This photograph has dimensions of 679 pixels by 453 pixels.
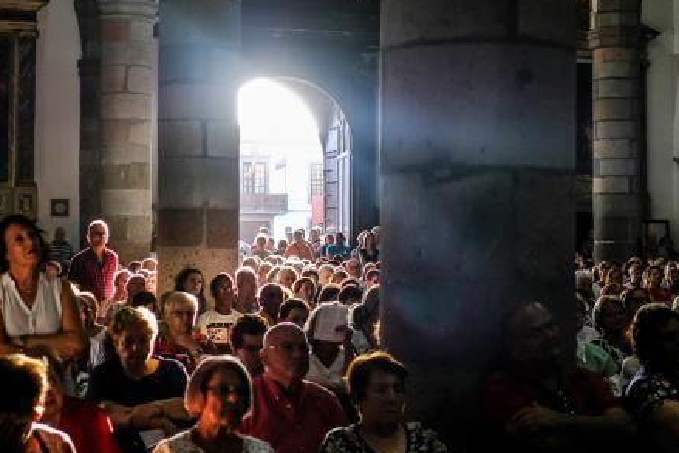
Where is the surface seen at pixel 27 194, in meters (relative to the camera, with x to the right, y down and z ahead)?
(-6.27, -0.65, 21.02)

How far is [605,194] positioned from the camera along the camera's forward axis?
59.0 feet

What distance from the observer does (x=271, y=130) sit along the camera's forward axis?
177 feet

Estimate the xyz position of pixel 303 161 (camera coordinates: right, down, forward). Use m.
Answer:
(-1.79, -3.28, 52.70)

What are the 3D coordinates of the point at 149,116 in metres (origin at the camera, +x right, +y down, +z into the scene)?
(-2.51, -1.45, 13.78)

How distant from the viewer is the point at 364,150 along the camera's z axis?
23345mm

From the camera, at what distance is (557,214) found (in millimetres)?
4159

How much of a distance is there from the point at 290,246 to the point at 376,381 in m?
16.7

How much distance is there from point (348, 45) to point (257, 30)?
6.83 feet

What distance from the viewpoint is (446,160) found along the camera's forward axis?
4036mm

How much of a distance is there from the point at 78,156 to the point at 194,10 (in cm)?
1291

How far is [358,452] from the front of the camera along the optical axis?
391cm

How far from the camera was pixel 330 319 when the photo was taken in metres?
6.69

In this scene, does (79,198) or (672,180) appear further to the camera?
(672,180)

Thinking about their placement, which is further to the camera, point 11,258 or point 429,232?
point 11,258

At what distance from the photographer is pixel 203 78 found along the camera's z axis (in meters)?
9.58

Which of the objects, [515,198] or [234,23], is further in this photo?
[234,23]

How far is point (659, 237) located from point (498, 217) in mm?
21969

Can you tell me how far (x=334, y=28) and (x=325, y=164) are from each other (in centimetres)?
559

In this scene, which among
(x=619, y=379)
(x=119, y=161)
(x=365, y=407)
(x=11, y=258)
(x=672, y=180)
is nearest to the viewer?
(x=365, y=407)

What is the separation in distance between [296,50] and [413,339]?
62.6ft

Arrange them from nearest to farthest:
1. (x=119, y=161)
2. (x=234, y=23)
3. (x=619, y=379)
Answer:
(x=619, y=379)
(x=234, y=23)
(x=119, y=161)

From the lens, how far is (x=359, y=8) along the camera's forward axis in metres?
22.1
